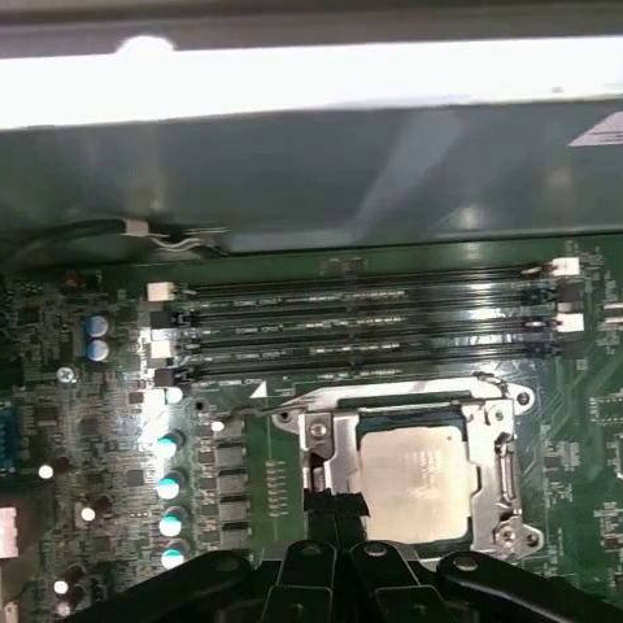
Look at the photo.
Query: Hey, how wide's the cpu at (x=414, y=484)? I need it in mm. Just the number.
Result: 43
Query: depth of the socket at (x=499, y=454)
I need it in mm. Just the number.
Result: 197
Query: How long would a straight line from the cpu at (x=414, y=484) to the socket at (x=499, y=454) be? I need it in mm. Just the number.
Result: 35
